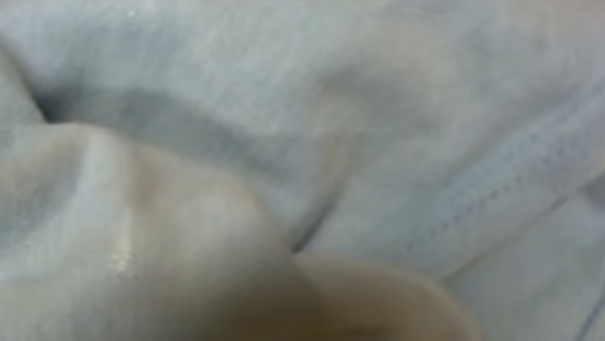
What's the distance from my viewpoint to the spot at (184, 161) in centimeters? A rough figure will do. Number only.
=> 16
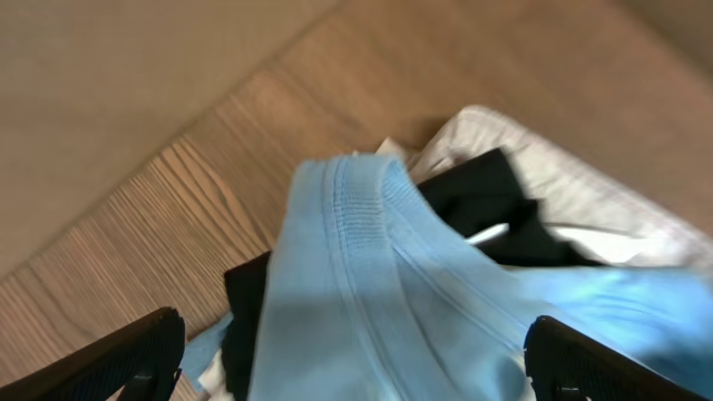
What's the distance from my viewpoint to the spot at (362, 28) in centimeters? A rough figure will do. Number only.
=> 34
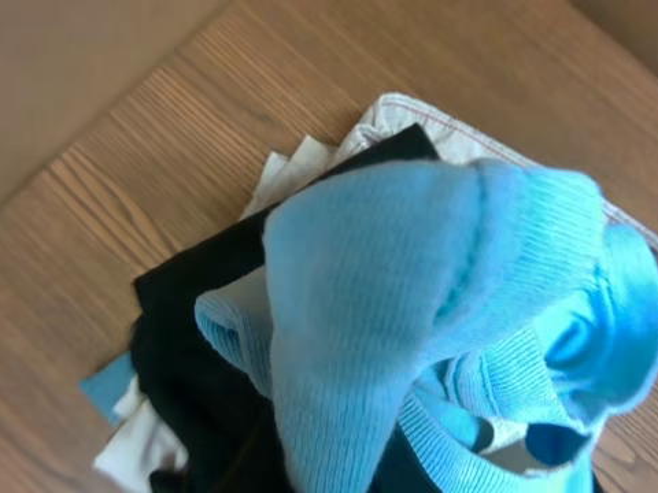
What's the distance from my viewpoint to the spot at (14, 200) in centimeters? A rough figure will do. Number only.
=> 34
